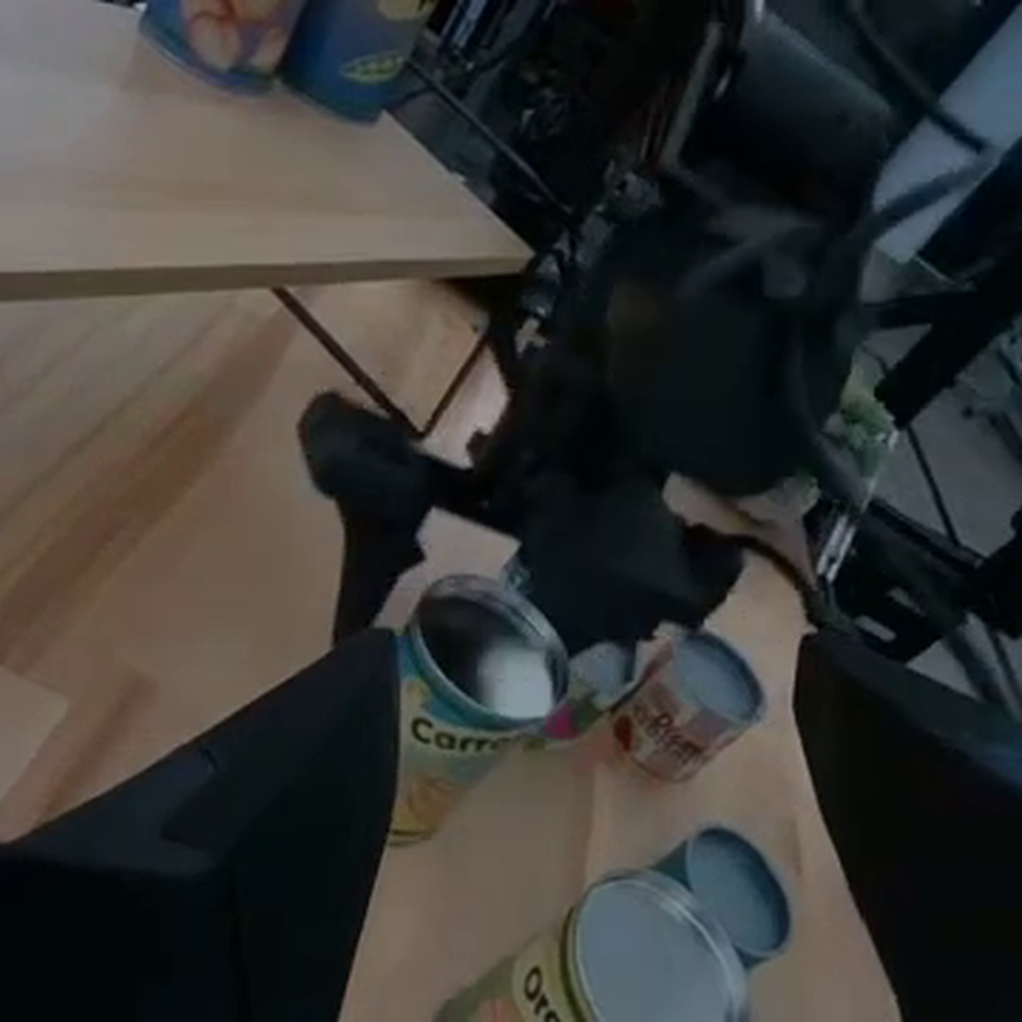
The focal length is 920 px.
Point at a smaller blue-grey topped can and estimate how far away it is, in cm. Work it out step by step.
Location: (713, 864)
Endpoints: (688, 838), (786, 945)
Apparent size = √((786 - 688)² + (945 - 838)²) = 145 px
Real size ≈ 6.4 cm
Depth = focal length × real size / apparent size = 920 × 6.4 / 145 = 40.6 cm
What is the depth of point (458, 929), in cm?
37.2
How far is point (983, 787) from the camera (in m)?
0.070
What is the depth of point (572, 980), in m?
0.276
